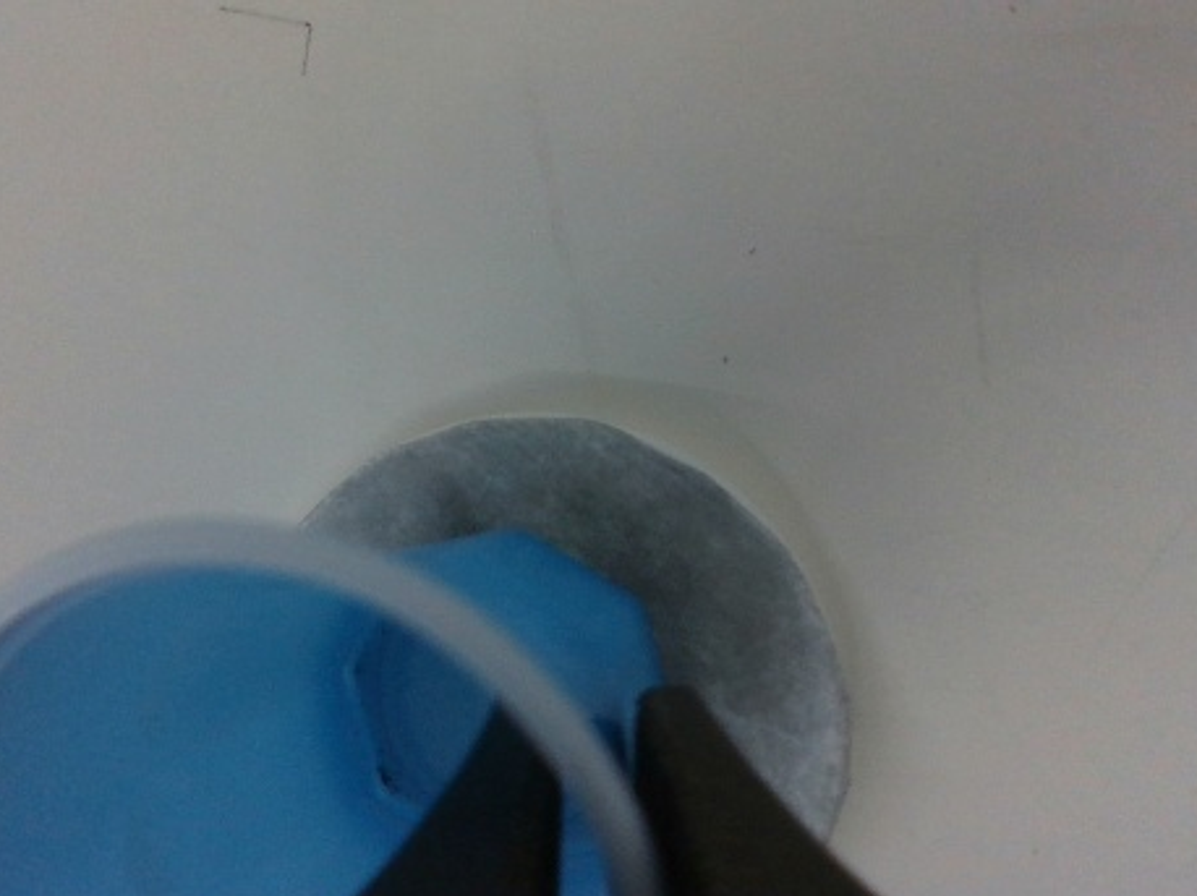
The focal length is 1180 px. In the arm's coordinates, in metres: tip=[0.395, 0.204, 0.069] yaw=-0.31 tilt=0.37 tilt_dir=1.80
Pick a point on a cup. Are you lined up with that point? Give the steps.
Cup: at (257, 758)
Going straight down, the gripper lands at: (594, 782)
Gap right in the picture ≈ -0.049 m
Gap up in the picture ≈ -0.010 m, after correcting for the viewing angle (in raw pixels, the point is above the landing spot)
Picture right, in the arm's axes = (cos(yaw), sin(yaw)) = (cos(-0.31), sin(-0.31)) = (0.952, -0.305)
Picture up, in the arm's axes = (-sin(yaw), cos(yaw)) = (0.305, 0.952)
Move = gap right · picture right + gap up · picture up = -0.049 · (0.952, -0.305) + (-0.010) · (0.305, 0.952) = (-0.050, 0.005) m
New position = tip + move = (0.395, 0.204) + (-0.050, 0.005) = (0.345, 0.209) m
Distance to move = √((-0.050)² + 0.005²) = 0.050 m
Lined up (within 0.02 m)? 0.050 ≥ 0.02, so no
